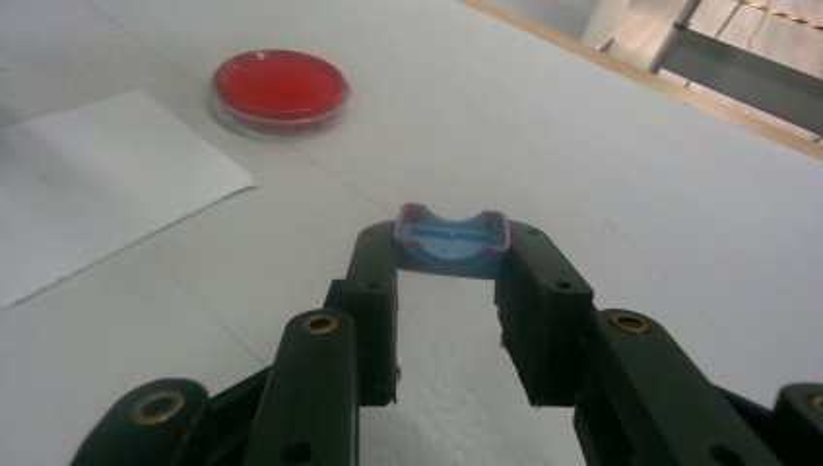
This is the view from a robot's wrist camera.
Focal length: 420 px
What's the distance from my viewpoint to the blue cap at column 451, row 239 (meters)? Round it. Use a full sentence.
In this image, the depth of the blue cap at column 451, row 239 is roughly 0.08 m.

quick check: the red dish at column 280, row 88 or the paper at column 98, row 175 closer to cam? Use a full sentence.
Looking at the red dish at column 280, row 88 and the paper at column 98, row 175, the camera sits closer to the paper.

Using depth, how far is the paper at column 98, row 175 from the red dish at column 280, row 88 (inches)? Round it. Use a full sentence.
Between the paper at column 98, row 175 and the red dish at column 280, row 88, the distance is 4 in.

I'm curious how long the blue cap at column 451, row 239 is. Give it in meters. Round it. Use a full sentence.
The length of the blue cap at column 451, row 239 is about 0.02 m.

